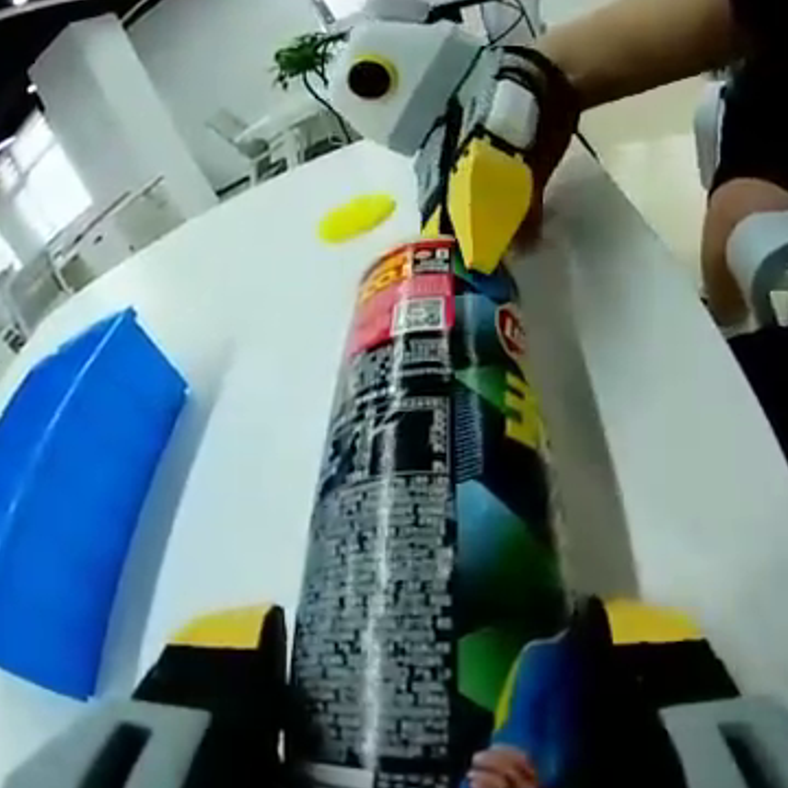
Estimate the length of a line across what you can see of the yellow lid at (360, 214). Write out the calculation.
Real size ≈ 7.3 cm
Endpoints: (317, 236), (392, 198)
Size in the image = sqrt((392 - 317)^2 + (236 - 198)^2) = 84 px
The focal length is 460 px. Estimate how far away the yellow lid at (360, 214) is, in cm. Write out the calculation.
Depth = focal length * real size / size in the image = 460 * 7.3 / 84 = 40.0 cm
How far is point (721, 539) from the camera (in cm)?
11.9
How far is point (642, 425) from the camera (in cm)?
15.8
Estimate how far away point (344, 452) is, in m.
0.106
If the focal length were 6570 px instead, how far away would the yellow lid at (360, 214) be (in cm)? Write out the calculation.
Depth = focal length * real size / size in the image = 6570 * 7.3 / 84 = 571.0 cm
